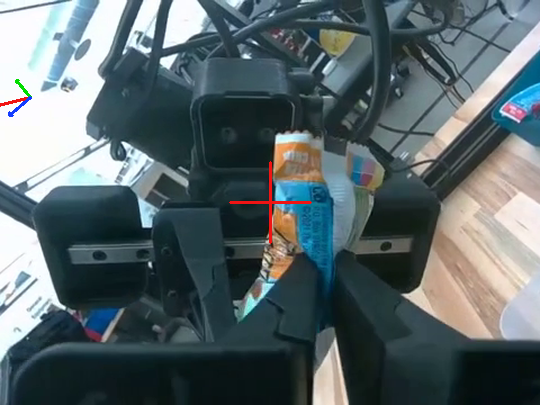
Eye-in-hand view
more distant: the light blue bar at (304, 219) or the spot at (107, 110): The spot at (107, 110)
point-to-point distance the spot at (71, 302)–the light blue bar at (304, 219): 14.0 cm
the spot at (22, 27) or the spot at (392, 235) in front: The spot at (392, 235)
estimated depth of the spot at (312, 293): 7.8 cm
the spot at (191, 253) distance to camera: 14.8 cm
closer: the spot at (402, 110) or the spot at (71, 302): The spot at (71, 302)
